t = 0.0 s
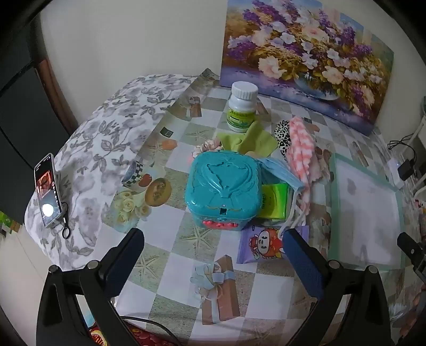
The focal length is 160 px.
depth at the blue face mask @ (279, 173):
21.8cm.
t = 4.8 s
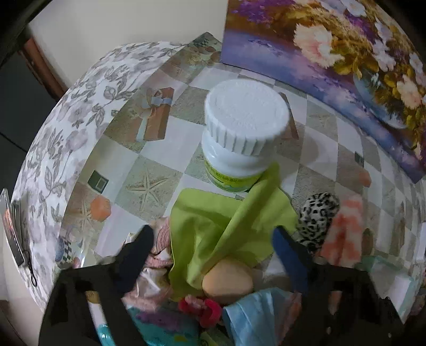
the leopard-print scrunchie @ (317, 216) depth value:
12.4cm.
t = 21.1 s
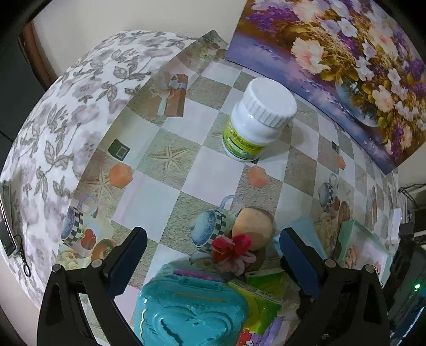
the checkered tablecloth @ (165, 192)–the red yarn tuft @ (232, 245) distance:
9.7cm.
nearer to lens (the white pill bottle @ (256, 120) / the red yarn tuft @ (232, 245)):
The white pill bottle.
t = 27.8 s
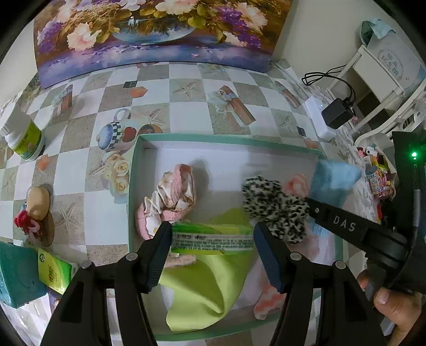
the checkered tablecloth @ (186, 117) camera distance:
23.0cm.
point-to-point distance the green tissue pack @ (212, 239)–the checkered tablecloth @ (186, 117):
18.5cm.
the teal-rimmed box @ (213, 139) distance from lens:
20.2cm.
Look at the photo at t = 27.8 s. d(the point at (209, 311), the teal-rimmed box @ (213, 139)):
19.4cm.
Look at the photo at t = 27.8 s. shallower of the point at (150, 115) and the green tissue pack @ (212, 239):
The green tissue pack @ (212, 239).
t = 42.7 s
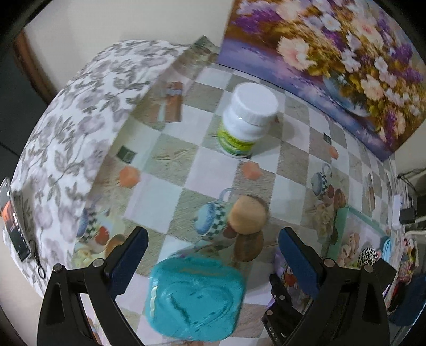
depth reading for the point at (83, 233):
16.4cm.
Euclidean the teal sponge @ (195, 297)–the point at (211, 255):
9.5cm.
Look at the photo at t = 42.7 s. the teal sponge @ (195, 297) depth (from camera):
10.5cm.
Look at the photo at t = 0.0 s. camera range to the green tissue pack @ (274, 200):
20.3cm.
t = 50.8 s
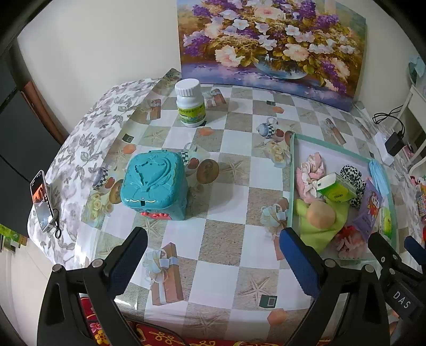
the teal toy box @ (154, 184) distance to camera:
18.9cm.
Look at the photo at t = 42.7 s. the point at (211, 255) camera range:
19.9cm.
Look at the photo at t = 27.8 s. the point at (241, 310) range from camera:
15.7cm.
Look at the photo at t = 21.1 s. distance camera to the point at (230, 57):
26.6cm.
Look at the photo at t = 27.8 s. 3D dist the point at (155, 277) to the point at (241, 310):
15.3cm.
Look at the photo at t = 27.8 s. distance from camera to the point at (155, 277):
7.3cm.
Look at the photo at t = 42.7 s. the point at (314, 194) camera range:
24.2cm.
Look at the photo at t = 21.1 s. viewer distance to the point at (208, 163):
20.7cm.
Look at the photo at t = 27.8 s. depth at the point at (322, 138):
30.8cm.
